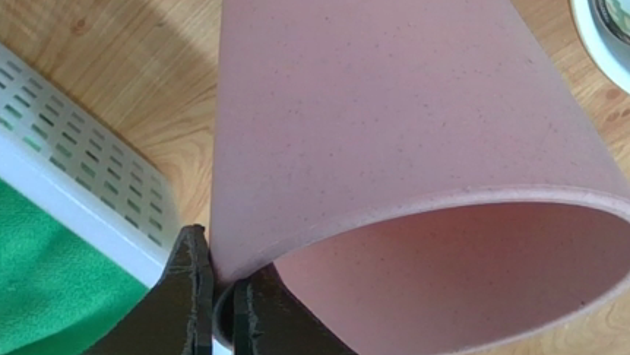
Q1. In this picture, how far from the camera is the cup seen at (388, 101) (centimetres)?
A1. 10.8cm

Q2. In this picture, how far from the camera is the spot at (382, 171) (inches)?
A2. 3.9in

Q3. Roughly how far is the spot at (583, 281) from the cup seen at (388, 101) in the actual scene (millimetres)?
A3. 66mm

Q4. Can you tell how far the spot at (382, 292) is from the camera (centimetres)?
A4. 16.7cm

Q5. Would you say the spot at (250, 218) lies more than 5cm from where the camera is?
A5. yep

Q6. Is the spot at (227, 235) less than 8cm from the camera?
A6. nope

